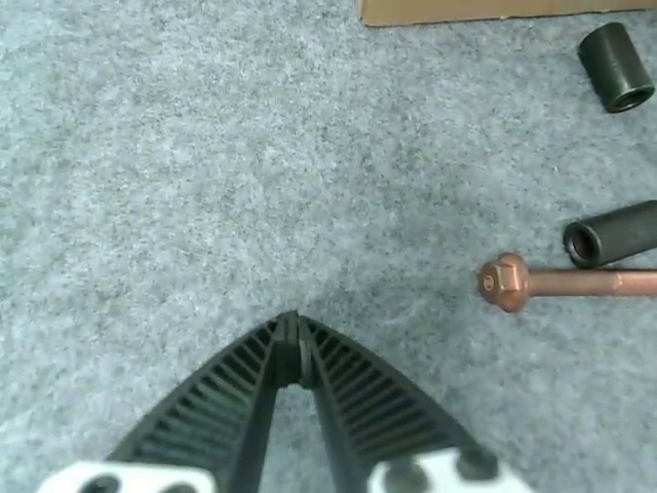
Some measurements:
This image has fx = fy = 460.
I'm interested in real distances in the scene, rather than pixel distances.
The distance separating the point at (371, 85) and the point at (402, 23) is roughly 0.037 m.
Measured from the camera, the point at (64, 281) is 0.155 m away.
The depth at the loose copper bolt at (576, 279) is 0.161 m.
